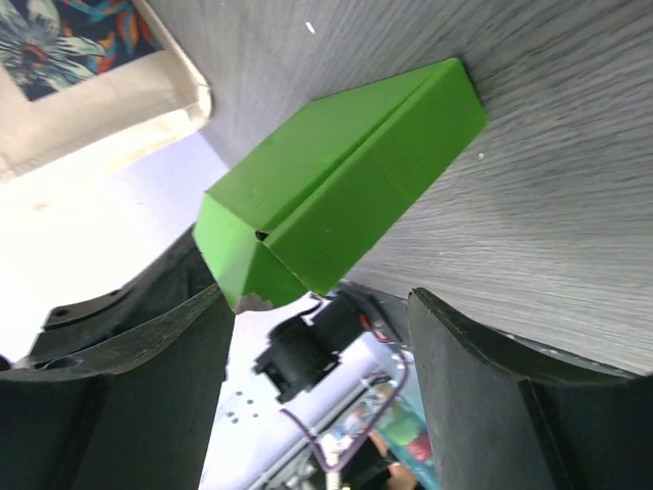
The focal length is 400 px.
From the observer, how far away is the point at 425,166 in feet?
0.402

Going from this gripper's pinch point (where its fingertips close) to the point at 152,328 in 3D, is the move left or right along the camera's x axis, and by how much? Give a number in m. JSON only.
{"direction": "left", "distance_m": 0.040}

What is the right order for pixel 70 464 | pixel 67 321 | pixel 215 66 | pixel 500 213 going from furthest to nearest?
pixel 215 66, pixel 67 321, pixel 500 213, pixel 70 464

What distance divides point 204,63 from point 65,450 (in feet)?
1.234

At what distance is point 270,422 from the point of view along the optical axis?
2.759ft

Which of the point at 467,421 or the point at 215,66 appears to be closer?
the point at 467,421

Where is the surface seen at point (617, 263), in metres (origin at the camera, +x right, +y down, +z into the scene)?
(0.092, 0.006, 0.125)

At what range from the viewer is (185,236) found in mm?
226

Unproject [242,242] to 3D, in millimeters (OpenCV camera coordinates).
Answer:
(-27, -1, 124)

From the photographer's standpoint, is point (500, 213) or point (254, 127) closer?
point (500, 213)

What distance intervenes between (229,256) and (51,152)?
1.080 ft

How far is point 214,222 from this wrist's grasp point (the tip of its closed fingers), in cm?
5.6

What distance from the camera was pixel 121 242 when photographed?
74.3cm

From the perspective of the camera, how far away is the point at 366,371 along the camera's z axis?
0.927 metres

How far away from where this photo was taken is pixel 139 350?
8.3 centimetres

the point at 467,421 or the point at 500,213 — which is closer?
the point at 467,421

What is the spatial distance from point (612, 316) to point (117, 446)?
0.160m

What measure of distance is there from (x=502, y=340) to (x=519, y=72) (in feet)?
0.234

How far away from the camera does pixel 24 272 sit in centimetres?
70.2

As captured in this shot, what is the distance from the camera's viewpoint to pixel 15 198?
0.397 m

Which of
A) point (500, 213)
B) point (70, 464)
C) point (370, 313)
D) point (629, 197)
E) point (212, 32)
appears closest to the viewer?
point (70, 464)

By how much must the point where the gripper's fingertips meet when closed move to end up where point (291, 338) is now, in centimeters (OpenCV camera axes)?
(-4.3, 9.8, 34.7)

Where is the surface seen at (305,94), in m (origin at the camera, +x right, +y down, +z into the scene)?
(-0.013, -0.087, 0.232)

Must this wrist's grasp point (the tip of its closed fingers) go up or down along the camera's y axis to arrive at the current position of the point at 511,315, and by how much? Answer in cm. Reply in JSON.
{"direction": "down", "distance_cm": 2.0}

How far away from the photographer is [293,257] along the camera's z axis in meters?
0.111

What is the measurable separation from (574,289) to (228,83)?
1.021 ft
